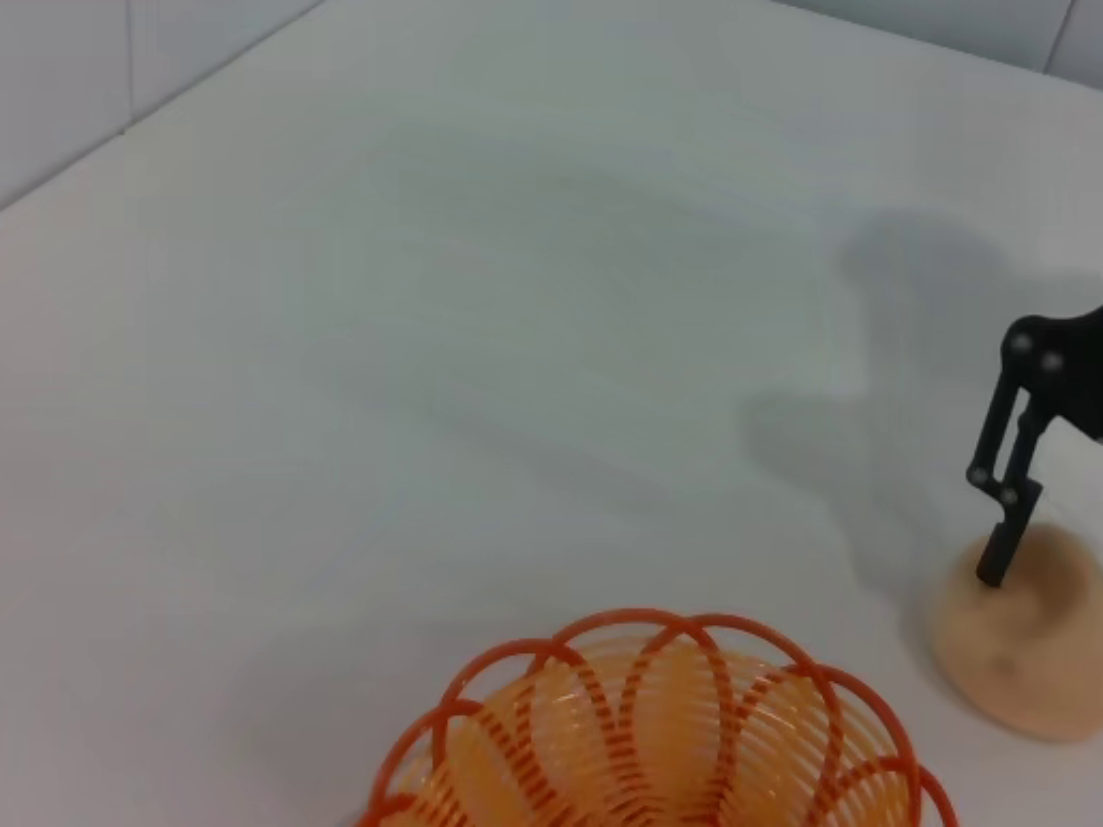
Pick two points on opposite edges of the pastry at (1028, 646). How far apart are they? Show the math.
Physical size: about 5.1 cm
Edge pixels: (1009, 569), (1051, 739)
Apparent size = sqrt((1051 - 1009)^2 + (739 - 569)^2) = 175 px
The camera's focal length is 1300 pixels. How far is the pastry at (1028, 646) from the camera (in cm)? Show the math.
Depth = focal length * physical size / apparent size = 1300 * 5.1 / 175 = 37.9 cm
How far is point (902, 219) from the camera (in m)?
0.63
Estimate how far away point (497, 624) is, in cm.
39.5
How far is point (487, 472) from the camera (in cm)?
44.8
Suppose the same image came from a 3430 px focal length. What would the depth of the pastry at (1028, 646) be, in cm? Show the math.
Depth = focal length * physical size / apparent size = 3430 * 5.1 / 175 = 100.0 cm
